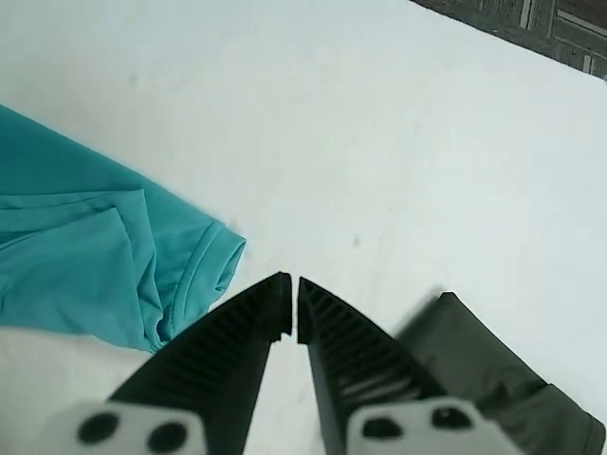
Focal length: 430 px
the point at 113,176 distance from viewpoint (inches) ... 12
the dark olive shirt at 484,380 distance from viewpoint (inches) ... 13
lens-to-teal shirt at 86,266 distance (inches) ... 11
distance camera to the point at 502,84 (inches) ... 15
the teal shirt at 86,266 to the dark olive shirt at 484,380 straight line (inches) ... 12
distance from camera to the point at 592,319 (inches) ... 14
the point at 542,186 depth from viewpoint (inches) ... 15
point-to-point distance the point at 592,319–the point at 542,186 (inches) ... 5
